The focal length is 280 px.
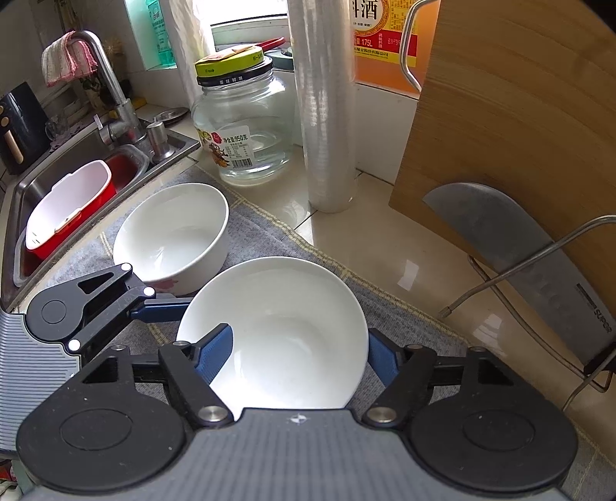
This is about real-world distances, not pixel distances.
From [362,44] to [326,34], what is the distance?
3.47 inches

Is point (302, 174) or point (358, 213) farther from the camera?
point (302, 174)

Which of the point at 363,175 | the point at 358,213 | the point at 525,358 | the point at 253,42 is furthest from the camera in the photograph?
the point at 253,42

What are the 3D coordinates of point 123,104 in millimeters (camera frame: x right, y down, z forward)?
(-342, -308, 424)

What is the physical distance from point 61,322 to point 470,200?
255mm

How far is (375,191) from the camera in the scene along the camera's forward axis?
0.300 m

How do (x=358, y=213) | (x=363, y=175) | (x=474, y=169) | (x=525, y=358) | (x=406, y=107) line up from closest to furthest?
(x=474, y=169), (x=525, y=358), (x=406, y=107), (x=358, y=213), (x=363, y=175)

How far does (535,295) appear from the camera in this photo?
0.457 ft

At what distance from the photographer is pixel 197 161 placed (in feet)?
1.251

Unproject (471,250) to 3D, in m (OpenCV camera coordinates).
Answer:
(0.119, -0.008, 0.173)

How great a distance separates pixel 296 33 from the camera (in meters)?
0.161

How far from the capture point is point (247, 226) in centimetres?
27.9

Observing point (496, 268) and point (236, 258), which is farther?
point (236, 258)

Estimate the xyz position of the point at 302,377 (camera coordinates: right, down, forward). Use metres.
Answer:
(0.002, 0.063, 0.149)

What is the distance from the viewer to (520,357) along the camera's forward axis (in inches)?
6.71

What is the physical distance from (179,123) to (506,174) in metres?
0.545

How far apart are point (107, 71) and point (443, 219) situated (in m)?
0.594

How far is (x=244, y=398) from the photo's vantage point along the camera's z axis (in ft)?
0.471

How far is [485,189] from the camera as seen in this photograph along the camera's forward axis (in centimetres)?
14.0

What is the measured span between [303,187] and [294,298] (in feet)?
0.602

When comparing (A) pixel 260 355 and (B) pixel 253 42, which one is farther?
(B) pixel 253 42

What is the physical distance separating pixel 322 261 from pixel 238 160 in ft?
0.491

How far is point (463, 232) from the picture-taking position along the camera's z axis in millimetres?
167
